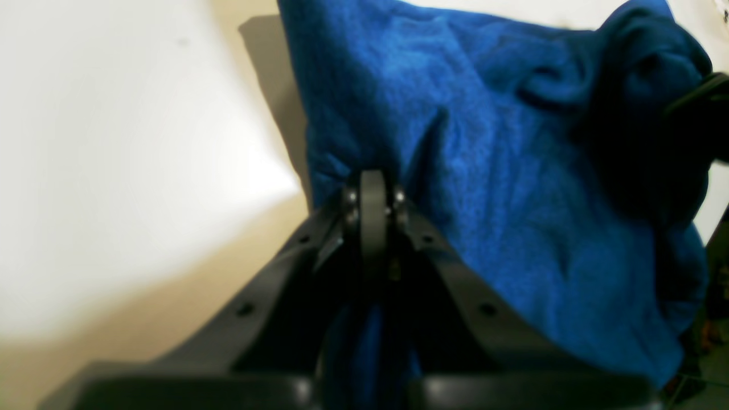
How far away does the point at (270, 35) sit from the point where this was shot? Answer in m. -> 0.132 m.
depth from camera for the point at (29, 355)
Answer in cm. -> 9.0 cm.
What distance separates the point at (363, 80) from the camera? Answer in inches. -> 4.4 in.
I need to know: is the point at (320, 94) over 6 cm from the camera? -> Yep.
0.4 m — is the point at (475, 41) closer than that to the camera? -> Yep.
